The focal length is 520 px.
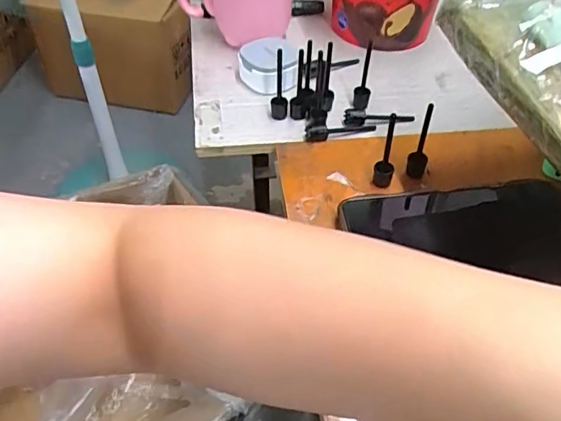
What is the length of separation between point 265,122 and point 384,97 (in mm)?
112

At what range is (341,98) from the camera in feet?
1.597

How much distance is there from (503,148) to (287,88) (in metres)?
0.194

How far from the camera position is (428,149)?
1.332 ft

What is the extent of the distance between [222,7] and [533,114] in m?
0.375

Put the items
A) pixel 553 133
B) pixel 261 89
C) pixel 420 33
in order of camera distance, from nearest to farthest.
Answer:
1. pixel 553 133
2. pixel 261 89
3. pixel 420 33

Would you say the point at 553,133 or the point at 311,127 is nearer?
the point at 553,133

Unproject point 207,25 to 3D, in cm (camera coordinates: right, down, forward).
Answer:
(-7.6, -19.2, 55.1)

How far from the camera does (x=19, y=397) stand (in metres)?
0.966

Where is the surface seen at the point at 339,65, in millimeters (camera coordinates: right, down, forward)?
(58, -141, 508)

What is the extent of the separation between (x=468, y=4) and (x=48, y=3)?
1392 millimetres

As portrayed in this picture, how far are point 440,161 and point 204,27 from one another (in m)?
0.292

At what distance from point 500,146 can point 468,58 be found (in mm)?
144

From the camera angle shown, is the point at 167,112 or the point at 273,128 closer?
the point at 273,128

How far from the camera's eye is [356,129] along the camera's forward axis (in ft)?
1.455

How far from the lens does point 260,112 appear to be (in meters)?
0.460

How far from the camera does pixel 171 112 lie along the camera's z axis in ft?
5.175

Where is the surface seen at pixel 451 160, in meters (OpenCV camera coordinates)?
(0.136, -0.040, 0.410)

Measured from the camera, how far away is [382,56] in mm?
533

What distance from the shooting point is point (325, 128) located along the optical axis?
0.434 m

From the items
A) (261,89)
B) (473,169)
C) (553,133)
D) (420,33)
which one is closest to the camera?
(553,133)

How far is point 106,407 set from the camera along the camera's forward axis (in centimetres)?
90.4

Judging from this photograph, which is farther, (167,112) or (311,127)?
(167,112)
